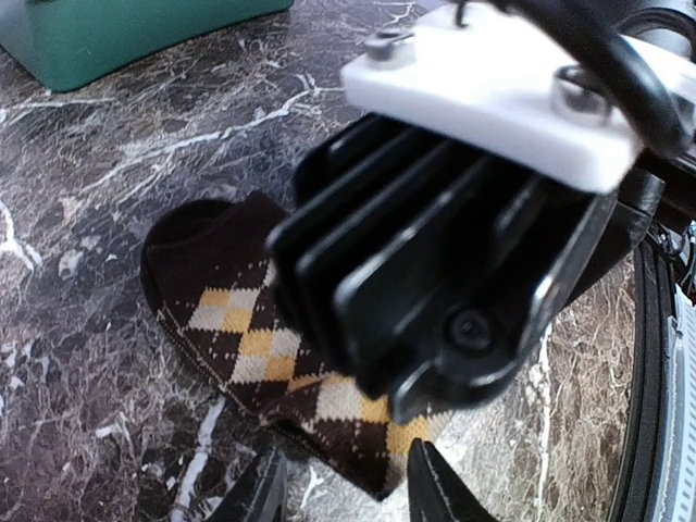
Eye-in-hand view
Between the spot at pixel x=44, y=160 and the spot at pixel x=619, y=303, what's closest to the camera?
the spot at pixel x=44, y=160
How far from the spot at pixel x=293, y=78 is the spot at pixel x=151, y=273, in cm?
19.9 cm
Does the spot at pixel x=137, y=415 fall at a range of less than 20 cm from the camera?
yes
